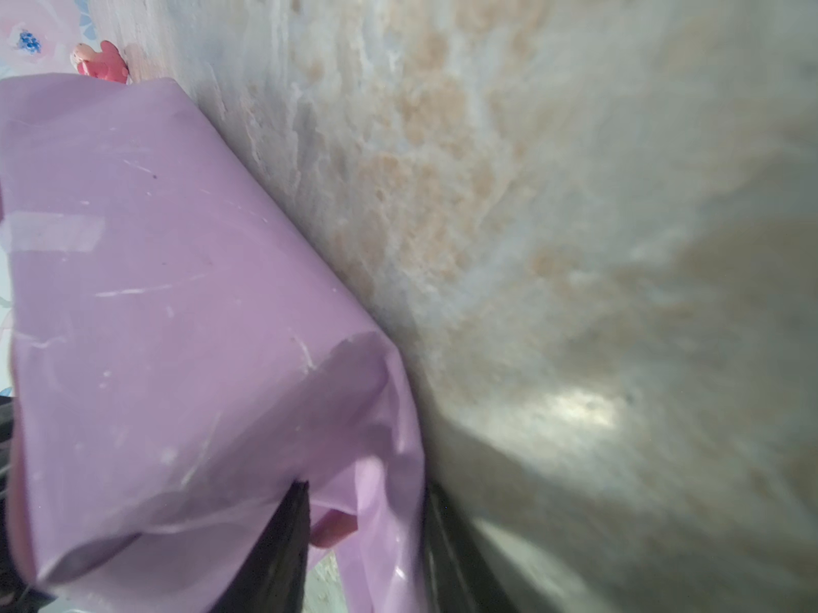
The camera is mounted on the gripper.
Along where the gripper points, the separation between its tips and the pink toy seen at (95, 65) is 32.0 cm.
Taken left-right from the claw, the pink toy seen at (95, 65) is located 24.5 cm to the left.
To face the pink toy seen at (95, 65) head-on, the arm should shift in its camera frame up.
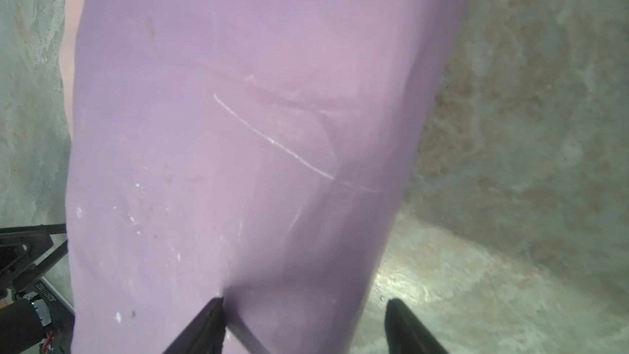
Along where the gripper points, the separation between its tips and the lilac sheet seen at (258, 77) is 1.1 cm.
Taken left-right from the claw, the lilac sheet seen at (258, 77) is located 1.3 cm to the left.
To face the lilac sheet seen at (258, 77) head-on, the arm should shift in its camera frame up.
